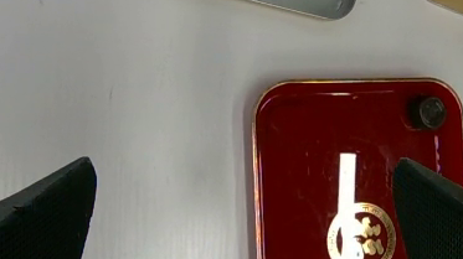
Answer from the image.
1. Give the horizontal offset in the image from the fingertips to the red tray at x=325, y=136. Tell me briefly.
From here, 2.3 in to the right.
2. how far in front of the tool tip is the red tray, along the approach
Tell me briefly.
I'd say 5.5 in.
